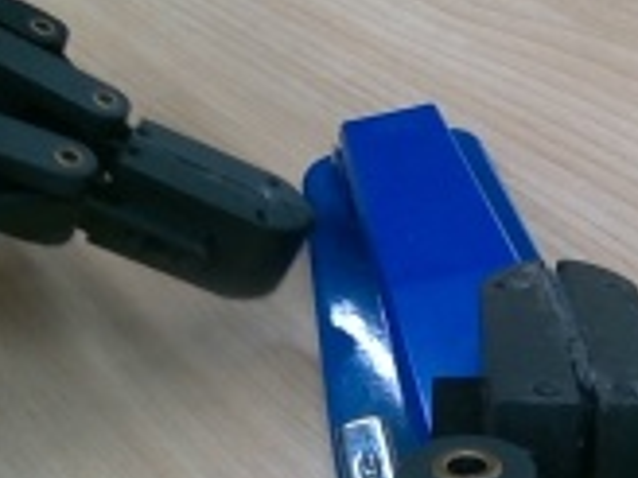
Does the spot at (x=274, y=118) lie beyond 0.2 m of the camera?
Yes
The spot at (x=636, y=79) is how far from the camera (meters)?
0.242 m, roughly.
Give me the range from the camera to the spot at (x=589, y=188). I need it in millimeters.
It's about 216 mm away.
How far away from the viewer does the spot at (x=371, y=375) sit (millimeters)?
It's 175 mm away.
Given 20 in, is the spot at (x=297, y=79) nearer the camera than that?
Yes
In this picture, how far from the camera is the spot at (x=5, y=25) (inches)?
Maybe 7.2 in.
